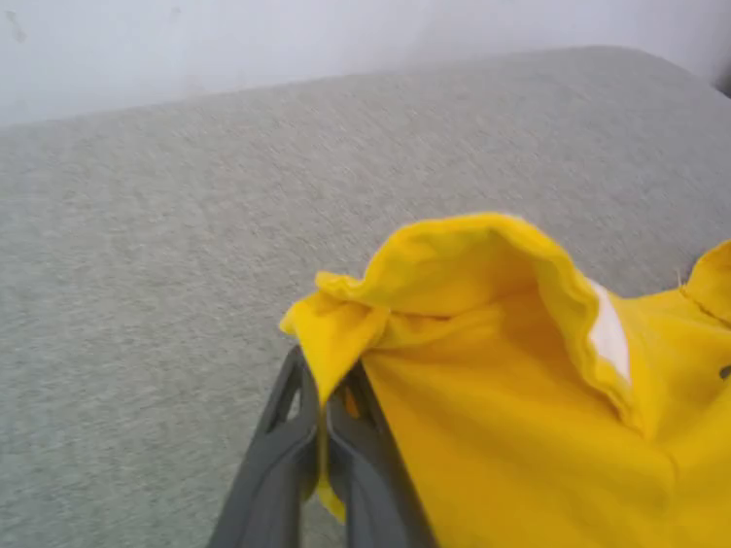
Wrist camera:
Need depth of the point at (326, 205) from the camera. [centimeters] 23.8 cm
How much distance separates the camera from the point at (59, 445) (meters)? 0.140 m
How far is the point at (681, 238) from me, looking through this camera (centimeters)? 28.8 cm
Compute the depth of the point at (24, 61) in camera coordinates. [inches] 12.8 in
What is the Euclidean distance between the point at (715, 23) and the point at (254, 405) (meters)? 0.823 m
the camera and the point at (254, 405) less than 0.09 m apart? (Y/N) N
